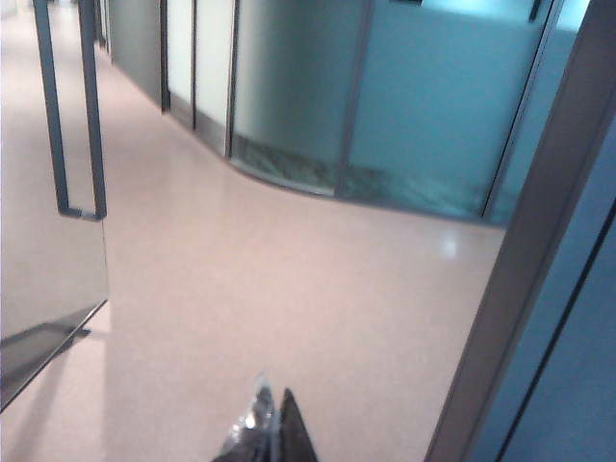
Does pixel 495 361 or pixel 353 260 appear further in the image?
pixel 353 260

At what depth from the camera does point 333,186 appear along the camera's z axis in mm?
2961

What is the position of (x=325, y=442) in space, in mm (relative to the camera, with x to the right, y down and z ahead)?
(27, 597, 1247)

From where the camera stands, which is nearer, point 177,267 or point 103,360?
point 103,360

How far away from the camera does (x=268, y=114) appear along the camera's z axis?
2.87 metres

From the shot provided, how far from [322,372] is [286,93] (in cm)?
187.4

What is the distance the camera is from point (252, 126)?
2978 mm

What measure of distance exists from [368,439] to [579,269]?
1122 millimetres

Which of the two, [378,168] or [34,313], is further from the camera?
[378,168]

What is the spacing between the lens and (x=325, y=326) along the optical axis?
1.70 meters

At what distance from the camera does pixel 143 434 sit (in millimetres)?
1185

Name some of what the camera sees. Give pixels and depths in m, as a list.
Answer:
- floor [269,289]: 1.872 m

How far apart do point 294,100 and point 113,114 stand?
1.92m

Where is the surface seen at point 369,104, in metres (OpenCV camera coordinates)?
(0.326, -0.787, 2.692)

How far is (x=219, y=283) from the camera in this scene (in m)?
1.85

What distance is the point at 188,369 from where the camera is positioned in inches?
55.58

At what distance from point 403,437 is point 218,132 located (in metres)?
2.60

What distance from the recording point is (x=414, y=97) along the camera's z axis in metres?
2.65
